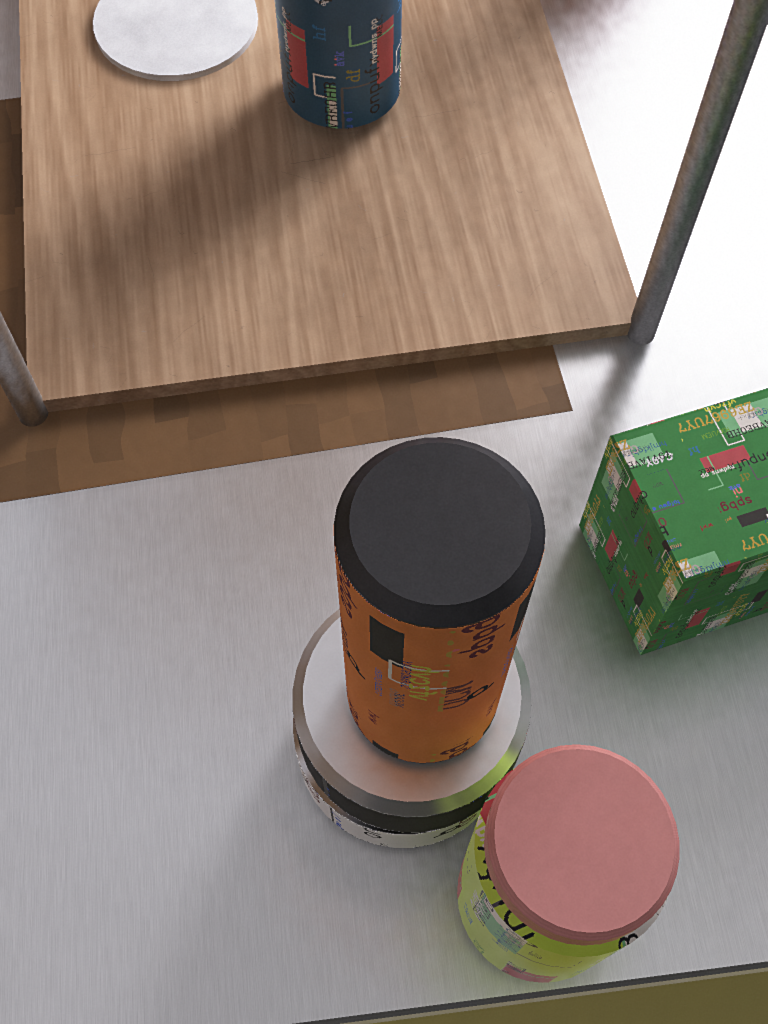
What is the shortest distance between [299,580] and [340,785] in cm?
12.8

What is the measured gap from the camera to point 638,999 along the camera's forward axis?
1035mm

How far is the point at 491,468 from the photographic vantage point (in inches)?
11.28

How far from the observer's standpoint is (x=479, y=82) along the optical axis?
0.619 metres

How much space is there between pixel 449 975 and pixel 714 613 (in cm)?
17.6

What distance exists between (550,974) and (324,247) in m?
0.352

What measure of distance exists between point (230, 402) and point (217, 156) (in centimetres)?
14.7

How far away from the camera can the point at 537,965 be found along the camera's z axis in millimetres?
372

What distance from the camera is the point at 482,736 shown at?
1.285ft

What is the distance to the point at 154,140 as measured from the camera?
599 mm

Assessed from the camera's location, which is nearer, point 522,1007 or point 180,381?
point 180,381

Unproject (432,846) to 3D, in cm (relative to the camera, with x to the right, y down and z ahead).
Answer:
(1.9, 13.1, 44.3)

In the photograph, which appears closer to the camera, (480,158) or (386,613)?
(386,613)

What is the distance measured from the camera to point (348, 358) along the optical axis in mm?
536

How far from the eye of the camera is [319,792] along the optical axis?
1.381ft

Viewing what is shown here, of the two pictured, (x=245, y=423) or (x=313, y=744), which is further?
(x=245, y=423)

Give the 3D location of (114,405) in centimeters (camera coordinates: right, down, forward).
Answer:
(-12.7, -5.0, 53.5)

